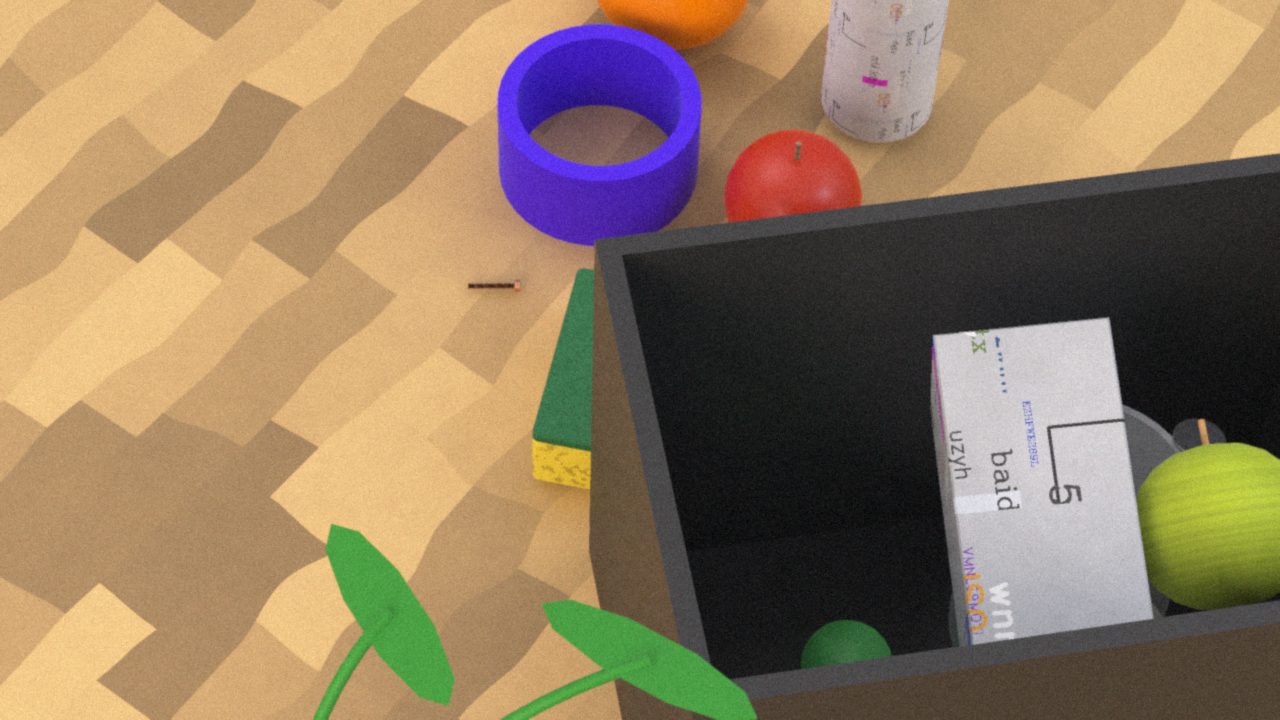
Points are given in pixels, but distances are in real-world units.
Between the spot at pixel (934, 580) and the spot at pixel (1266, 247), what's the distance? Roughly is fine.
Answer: around 0.2 meters
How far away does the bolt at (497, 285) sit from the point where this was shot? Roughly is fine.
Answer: around 1.4 meters
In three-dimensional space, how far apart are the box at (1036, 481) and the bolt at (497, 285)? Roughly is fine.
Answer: around 0.4 meters
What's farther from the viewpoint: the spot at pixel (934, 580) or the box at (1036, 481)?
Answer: the spot at pixel (934, 580)
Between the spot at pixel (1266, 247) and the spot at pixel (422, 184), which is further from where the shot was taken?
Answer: the spot at pixel (422, 184)
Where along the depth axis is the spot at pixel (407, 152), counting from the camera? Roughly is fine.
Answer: around 1.4 meters
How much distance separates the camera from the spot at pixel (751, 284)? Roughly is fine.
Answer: around 1.2 meters
